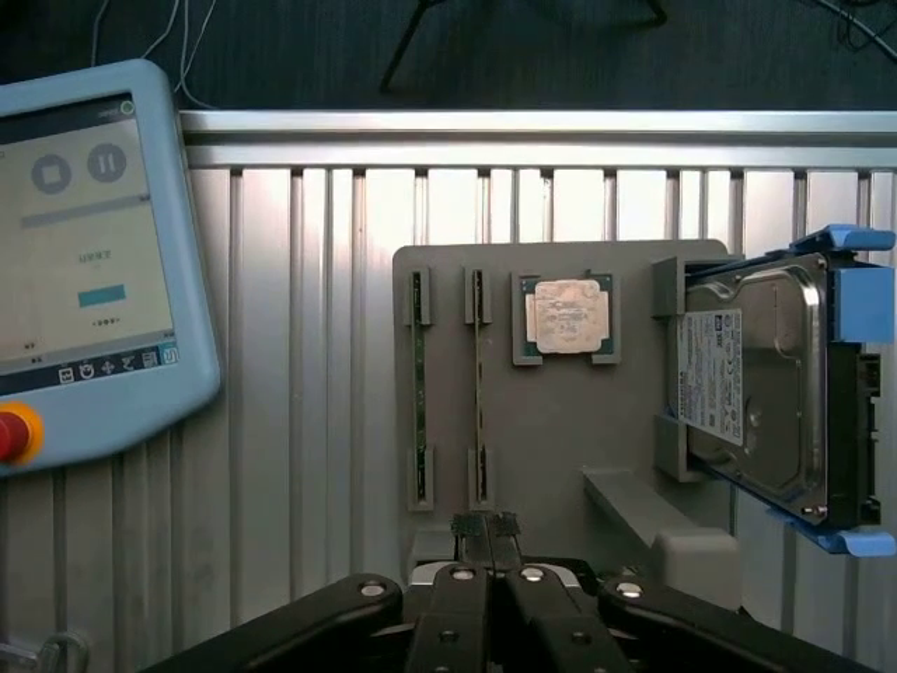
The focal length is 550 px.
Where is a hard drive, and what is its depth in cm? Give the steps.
Location: (777, 410)
Opposite edges: (775, 255), (784, 509)
Size in the image = sqrt((784 - 775)^2 + (509 - 255)^2) = 254 px
Physical size: about 10.2 cm
Distance = focal length * physical size / size in the image = 550 * 10.2 / 254 = 22.1 cm
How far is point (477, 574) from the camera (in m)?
0.106
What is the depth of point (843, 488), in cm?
19.5
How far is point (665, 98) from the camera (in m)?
1.146
